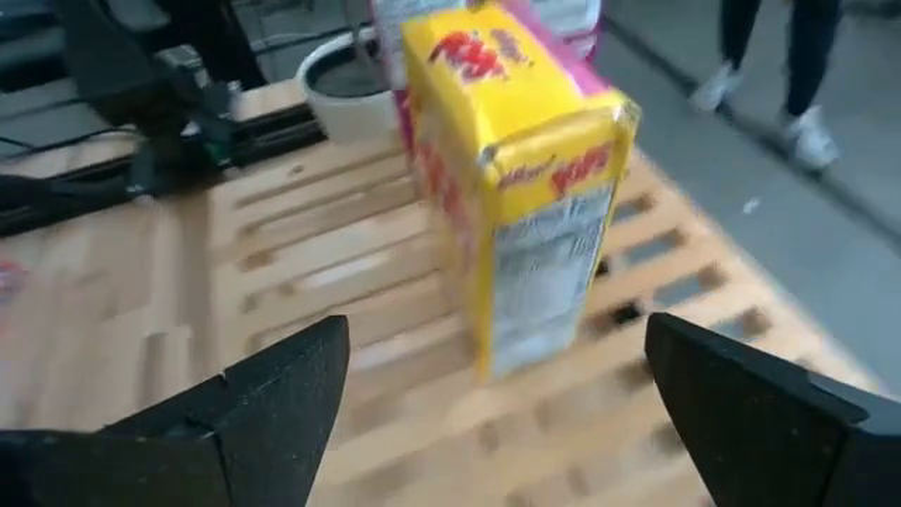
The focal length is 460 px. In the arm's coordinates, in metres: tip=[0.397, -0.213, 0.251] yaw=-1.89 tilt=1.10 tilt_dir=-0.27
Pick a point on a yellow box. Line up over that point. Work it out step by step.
Yellow box: at (528, 183)
Going straight down, the gripper lands at: (507, 457)
Offset right in the image ≈ 0.009 m
Offset up in the image ≈ 0.027 m
Image right, in the arm's axes = (cos(yaw), sin(yaw)) = (cos(-1.89), sin(-1.89)) = (-0.314, -0.949)
Image up, in the arm's axes = (-sin(yaw), cos(yaw)) = (0.949, -0.314)
Move = offset right * image right + offset up * image up = 0.009 * (-0.314, -0.949) + 0.027 * (0.949, -0.314) = (0.023, -0.017) m
Target = tip + move = (0.397, -0.213) + (0.023, -0.017) = (0.420, -0.230) m
Distance to move = sqrt(0.023^2 + (-0.017)^2) = 0.029 m
Lined up already (within 0.02 m)? 0.029 >= 0.02, so no
